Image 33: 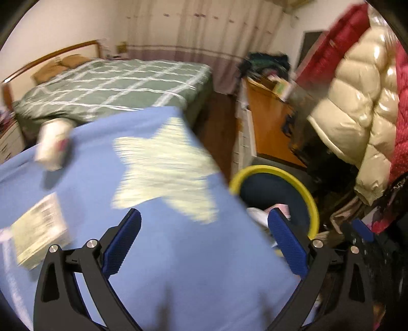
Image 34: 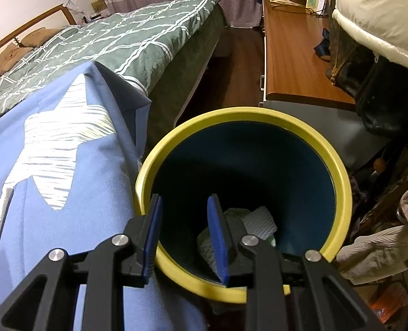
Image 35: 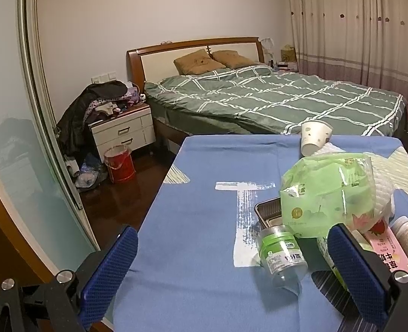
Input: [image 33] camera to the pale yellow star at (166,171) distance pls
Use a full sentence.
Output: From the lens, the pale yellow star at (166,171) is about 26.2 cm away.
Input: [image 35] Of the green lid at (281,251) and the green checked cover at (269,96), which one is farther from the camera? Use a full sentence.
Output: Of the green checked cover at (269,96) and the green lid at (281,251), the one with the larger depth is the green checked cover.
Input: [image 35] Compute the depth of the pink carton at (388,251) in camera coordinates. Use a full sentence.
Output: Measured from the camera, the pink carton at (388,251) is 22.3 cm away.
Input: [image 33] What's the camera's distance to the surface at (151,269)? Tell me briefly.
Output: The scene depth at the surface at (151,269) is 15.6 cm.
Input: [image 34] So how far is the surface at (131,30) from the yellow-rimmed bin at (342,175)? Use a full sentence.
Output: distance from the surface at (131,30) to the yellow-rimmed bin at (342,175) is roughly 137.1 cm
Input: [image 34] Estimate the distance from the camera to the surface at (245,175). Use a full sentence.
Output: The distance between the camera and the surface at (245,175) comes out to 34.3 cm.
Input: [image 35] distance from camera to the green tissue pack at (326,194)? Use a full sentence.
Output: Measured from the camera, the green tissue pack at (326,194) is 27.9 cm away.
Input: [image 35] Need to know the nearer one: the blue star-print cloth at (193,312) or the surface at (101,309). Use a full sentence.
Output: Comparing how far the blue star-print cloth at (193,312) and the surface at (101,309) are from the camera, the nearer is the surface at (101,309).
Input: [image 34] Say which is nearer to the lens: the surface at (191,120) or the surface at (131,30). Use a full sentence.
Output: In the depth comparison of the surface at (191,120) and the surface at (131,30), the closer one is the surface at (191,120).
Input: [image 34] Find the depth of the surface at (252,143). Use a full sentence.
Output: The distance from the camera to the surface at (252,143) is 29.9 cm.
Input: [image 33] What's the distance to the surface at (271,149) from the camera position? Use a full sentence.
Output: Looking through the camera, the surface at (271,149) is about 68.5 cm away.
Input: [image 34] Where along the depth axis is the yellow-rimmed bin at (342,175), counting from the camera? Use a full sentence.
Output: Along the camera's viewing axis, the yellow-rimmed bin at (342,175) is 19.5 cm out.
